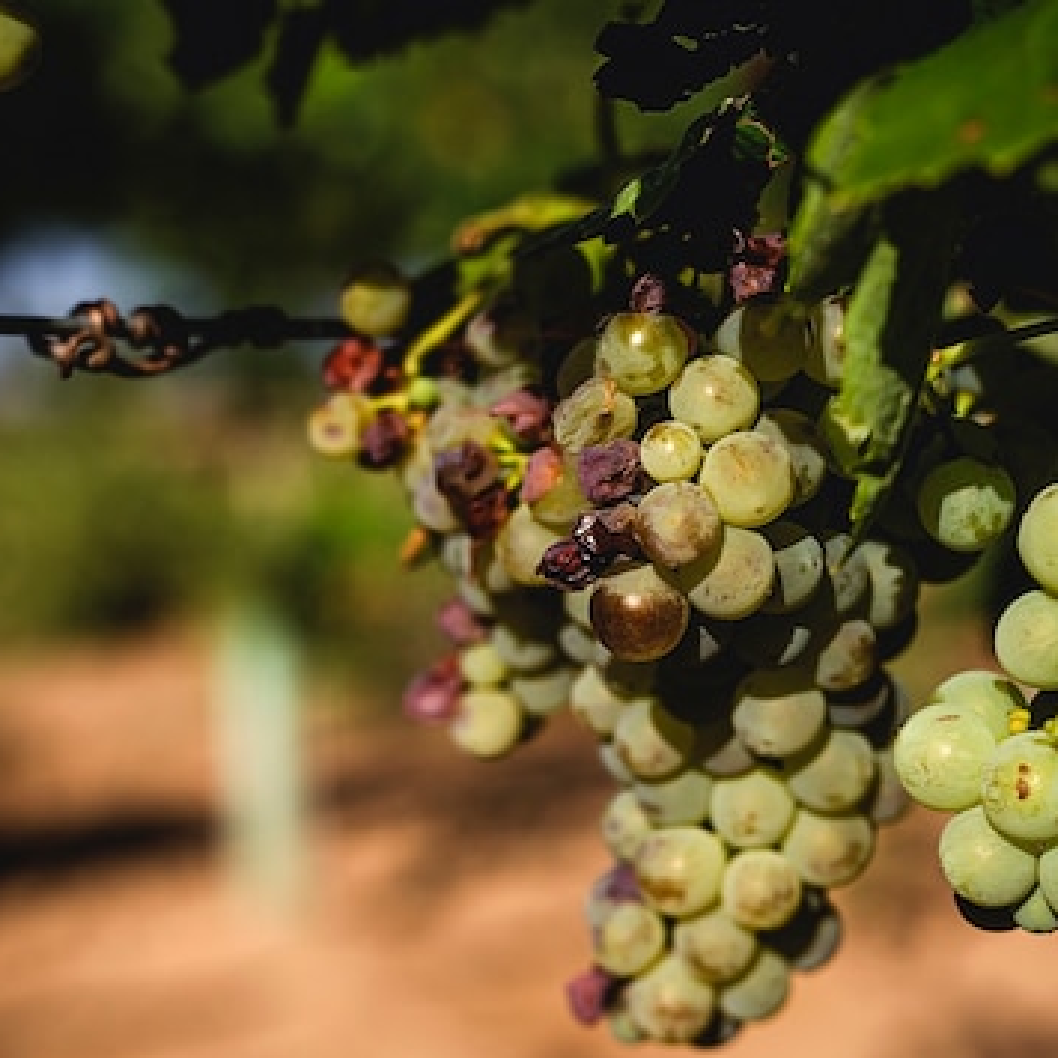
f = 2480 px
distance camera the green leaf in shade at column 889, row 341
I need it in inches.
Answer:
Approximately 10.9 in.
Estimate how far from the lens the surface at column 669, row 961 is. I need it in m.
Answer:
Approximately 0.379 m.
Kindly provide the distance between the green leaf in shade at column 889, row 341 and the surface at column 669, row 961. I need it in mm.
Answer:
Approximately 134 mm.
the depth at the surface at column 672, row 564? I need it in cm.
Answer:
Approximately 29.6 cm.
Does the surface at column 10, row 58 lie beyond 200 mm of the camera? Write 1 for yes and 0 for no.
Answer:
1
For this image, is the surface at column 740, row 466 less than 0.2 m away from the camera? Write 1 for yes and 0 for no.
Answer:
0
